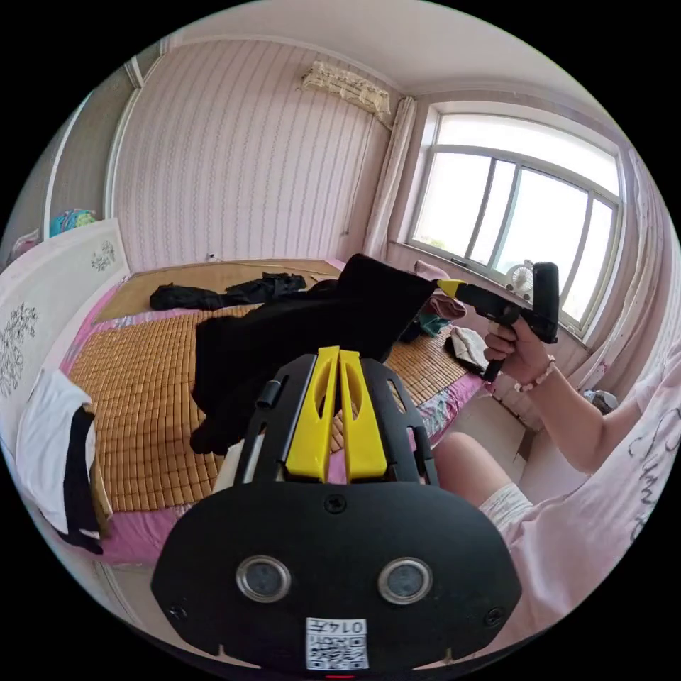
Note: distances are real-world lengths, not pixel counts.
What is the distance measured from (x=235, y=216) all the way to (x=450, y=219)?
2.414 metres

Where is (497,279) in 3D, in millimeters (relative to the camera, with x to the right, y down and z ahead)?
(1567, -689, 1589)

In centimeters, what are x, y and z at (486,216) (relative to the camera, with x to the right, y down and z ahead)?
(155.9, -142.1, 154.4)

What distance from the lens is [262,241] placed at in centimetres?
195.9

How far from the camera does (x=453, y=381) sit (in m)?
0.884

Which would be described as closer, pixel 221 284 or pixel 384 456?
pixel 384 456

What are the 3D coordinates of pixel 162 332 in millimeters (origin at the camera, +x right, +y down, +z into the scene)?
(-870, -73, 735)

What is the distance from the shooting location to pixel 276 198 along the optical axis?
1.738m

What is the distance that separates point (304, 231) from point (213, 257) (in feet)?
3.598

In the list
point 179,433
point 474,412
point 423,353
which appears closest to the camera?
point 179,433

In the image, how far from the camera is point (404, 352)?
1.000m

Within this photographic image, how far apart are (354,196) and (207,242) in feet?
6.088

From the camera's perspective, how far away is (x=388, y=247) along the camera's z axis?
2.492 metres

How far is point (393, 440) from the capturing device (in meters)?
0.069

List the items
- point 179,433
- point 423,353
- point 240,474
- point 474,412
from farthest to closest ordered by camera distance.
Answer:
point 474,412 → point 423,353 → point 179,433 → point 240,474

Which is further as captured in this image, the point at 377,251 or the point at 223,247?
the point at 377,251

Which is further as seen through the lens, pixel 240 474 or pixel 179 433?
pixel 179 433

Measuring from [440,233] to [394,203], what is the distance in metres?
0.741

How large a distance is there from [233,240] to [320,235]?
1074 millimetres

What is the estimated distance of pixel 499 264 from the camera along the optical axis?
1.582m

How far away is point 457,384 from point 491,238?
5.993ft

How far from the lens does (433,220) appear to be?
2.074 metres

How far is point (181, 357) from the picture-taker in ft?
2.124
